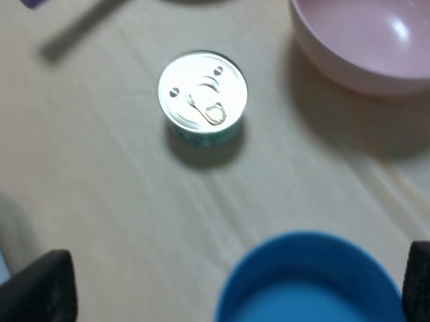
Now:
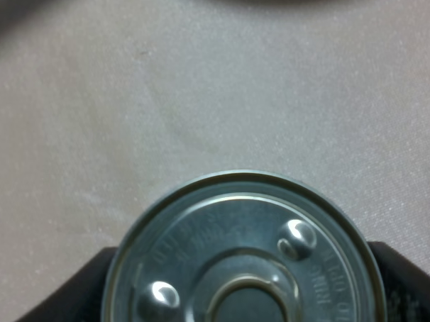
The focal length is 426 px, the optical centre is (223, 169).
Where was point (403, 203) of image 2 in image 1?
[255, 73]
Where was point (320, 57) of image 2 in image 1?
[218, 23]
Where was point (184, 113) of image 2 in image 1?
[166, 49]
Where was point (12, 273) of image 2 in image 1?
[107, 109]
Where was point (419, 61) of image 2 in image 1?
[259, 21]
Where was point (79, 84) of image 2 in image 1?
[123, 43]
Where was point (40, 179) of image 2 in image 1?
[113, 77]
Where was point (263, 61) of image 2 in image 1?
[195, 27]
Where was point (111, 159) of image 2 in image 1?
[139, 68]
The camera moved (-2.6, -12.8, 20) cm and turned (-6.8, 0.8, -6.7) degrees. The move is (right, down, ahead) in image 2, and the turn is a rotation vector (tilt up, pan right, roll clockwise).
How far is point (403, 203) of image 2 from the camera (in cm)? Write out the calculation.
Same point in image 1: (255, 73)
Lens distortion: small
Without the rotation = (255, 73) rotated by (6.8, -0.8, 6.7) degrees = (264, 23)
Disparity in y = 23 − 203 = -180 px
Pixels from centre = 23 − 169 = -146 px
Depth = (focal length × move down − pixels from centre × move ahead) / disparity = (426 × (-12.8) − (-146) × 20) / (-180) = (-5452.8 − (-2920)) / (-180) = -2532.8 / (-180) = 14.1 cm
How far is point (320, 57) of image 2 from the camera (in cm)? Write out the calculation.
Same point in image 1: (218, 23)
Lens distortion: small
Without the rotation = (218, 23) rotated by (6.8, -0.8, 6.7) degrees = (233, -36)
Disparity in y = -36 − 57 = -93 px
Pixels from centre = -36 − 169 = -205 px
Depth = (focal length × move down − pixels from centre × move ahead) / disparity = (426 × (-12.8) − (-205) × 20) / (-93) = (-5452.8 − (-4100)) / (-93) = -1352.8 / (-93) = 14.5 cm
